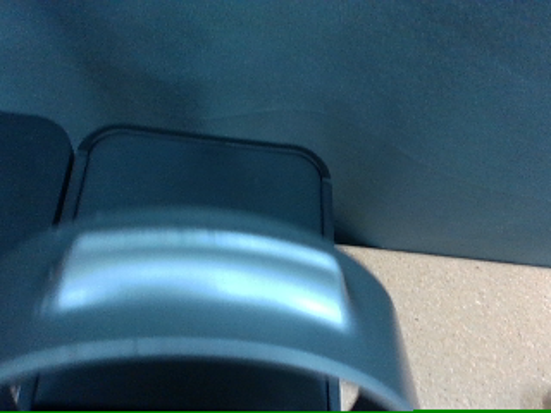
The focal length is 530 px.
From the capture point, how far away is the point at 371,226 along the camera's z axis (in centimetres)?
55.5

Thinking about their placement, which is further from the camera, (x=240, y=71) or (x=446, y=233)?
(x=446, y=233)

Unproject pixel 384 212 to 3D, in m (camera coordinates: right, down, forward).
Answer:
(0.100, 0.006, 0.522)

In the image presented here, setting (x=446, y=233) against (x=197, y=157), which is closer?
(x=197, y=157)

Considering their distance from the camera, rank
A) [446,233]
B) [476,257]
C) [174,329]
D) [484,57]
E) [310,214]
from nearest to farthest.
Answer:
[174,329] → [310,214] → [484,57] → [446,233] → [476,257]

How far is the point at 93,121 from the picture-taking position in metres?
0.44

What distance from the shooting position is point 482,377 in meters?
0.55

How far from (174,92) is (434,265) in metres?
0.36

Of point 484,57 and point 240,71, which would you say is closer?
point 484,57

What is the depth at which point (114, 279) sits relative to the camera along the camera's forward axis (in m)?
0.10

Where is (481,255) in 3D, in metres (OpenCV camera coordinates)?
(0.221, 0.056, 0.595)

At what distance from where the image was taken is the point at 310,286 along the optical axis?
0.10m

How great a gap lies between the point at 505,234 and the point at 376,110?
218 mm

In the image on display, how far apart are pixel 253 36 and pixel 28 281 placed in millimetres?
265

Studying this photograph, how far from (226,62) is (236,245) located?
28.0 cm

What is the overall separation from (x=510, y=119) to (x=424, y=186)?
0.383 ft

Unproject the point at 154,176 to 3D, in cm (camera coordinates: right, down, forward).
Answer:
(-5.9, -1.4, 24.1)

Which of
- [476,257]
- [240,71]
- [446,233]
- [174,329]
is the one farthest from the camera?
[476,257]

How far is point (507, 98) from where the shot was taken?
0.34 m

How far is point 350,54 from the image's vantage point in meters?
0.36

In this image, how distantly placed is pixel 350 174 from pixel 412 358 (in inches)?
8.08

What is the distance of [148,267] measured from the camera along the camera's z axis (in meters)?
0.10

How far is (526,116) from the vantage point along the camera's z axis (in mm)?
346
